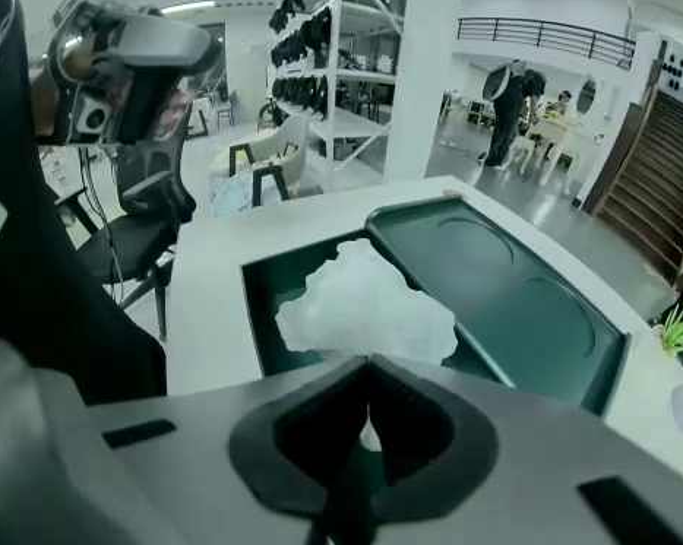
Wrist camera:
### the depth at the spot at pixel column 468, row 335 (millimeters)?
124

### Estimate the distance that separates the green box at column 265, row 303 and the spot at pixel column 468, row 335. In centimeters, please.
18.5

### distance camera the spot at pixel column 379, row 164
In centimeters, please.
200.6

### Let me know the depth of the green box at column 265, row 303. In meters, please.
0.222

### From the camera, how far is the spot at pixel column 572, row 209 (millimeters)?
1472

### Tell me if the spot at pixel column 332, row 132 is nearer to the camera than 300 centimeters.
Yes

